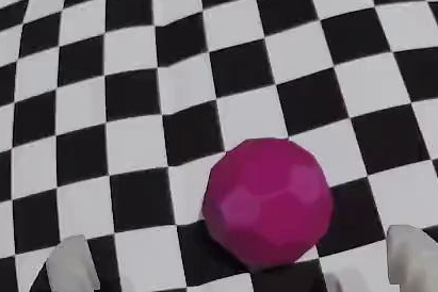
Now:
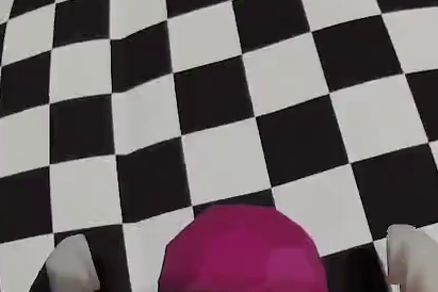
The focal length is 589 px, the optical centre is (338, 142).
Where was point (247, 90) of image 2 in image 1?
[269, 64]
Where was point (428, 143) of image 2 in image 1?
[411, 103]
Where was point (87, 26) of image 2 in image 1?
[135, 15]
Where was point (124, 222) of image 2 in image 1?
[169, 165]
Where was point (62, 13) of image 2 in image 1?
[112, 4]
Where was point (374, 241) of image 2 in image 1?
[368, 175]
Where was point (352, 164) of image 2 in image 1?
[351, 119]
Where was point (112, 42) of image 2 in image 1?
[157, 28]
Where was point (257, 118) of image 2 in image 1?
[277, 86]
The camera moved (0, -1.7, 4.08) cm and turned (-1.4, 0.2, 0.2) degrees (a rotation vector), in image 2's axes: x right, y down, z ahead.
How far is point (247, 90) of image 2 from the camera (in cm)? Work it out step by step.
Match in image 1: (269, 64)
Lens distortion: small
Without the rotation = (269, 64) rotated by (1.4, -0.2, -0.2) degrees = (266, 50)
Shift in y = 50 - 90 = -40 px
Pixels from centre = 50 - 142 = -92 px
Depth = (focal length · move down - pixels from centre · move ahead) / shift = (589 · (-1.7) - (-92) · 4.08) / (-40) = (-1001.3 - (-375.36)) / (-40) = -625.94 / (-40) = 15.6 cm
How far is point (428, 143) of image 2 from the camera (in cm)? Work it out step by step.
Match in image 1: (411, 103)
Lens distortion: small
Without the rotation = (411, 103) rotated by (1.4, -0.2, -0.2) degrees = (409, 88)
Shift in y = 88 - 143 = -55 px
Pixels from centre = 88 - 142 = -54 px
Depth = (focal length · move down - pixels from centre · move ahead) / shift = (589 · (-1.7) - (-54) · 4.08) / (-55) = (-1001.3 - (-220.32)) / (-55) = -780.98 / (-55) = 14.2 cm
